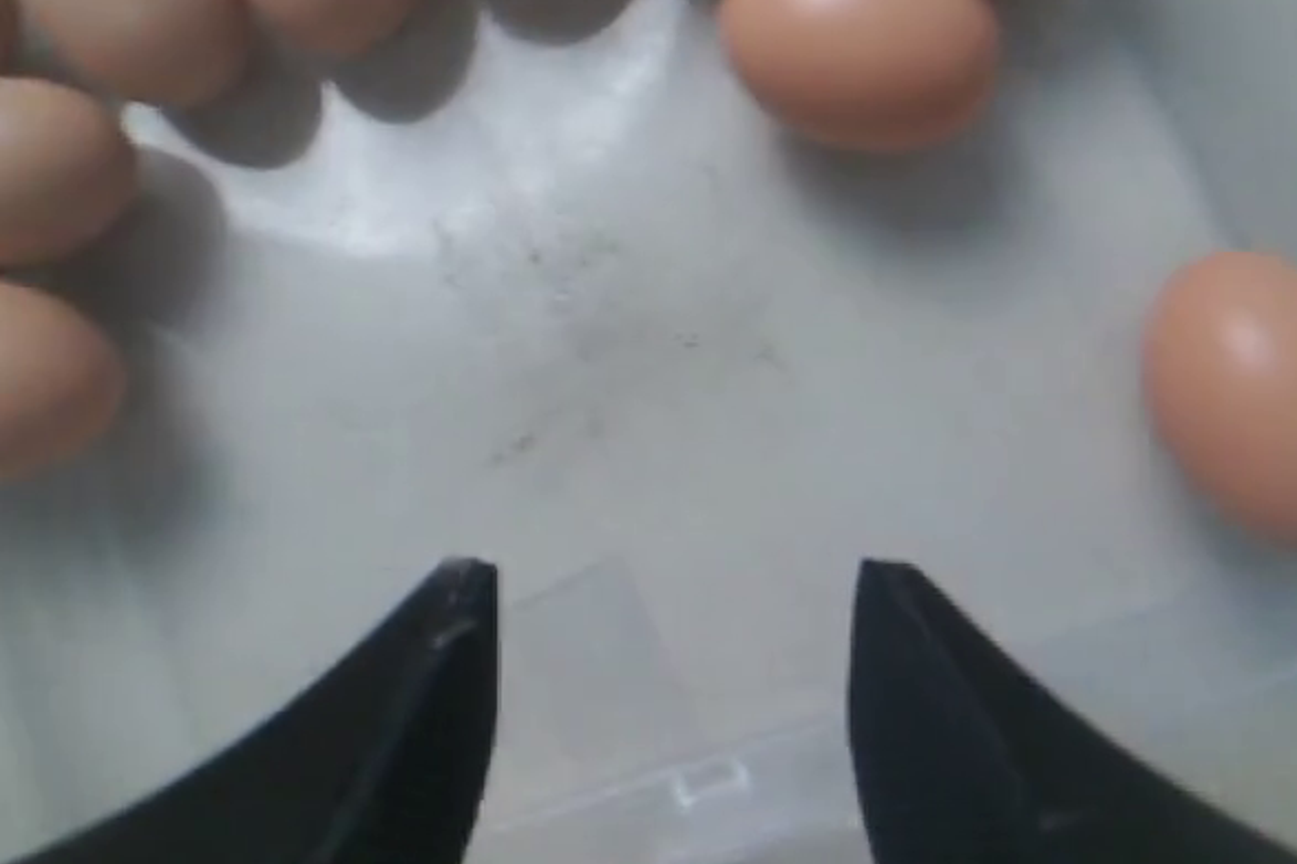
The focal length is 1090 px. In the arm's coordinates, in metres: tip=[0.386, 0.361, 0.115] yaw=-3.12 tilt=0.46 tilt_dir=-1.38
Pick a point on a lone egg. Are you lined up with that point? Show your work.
Lone egg: at (1273, 396)
Where the gripper would land: (719, 549)
Offset right in the picture: about 0.099 m
Offset up in the picture: about 0.033 m
Picture right, in the arm's axes = (cos(yaw), sin(yaw)) = (cos(-3.12), sin(-3.12)) = (-1.000, -0.022)
Picture up, in the arm's axes = (-sin(yaw), cos(yaw)) = (0.022, -1.000)
Move = offset right * picture right + offset up * picture up = 0.099 * (-1.000, -0.022) + 0.033 * (0.022, -1.000) = (-0.098, -0.035) m
New position = tip + move = (0.386, 0.361) + (-0.098, -0.035) = (0.288, 0.326) m
Distance to move = sqrt((-0.098)^2 + (-0.035)^2) = 0.104 m
Lined up (within 0.02 m)? 0.104 >= 0.02, so no
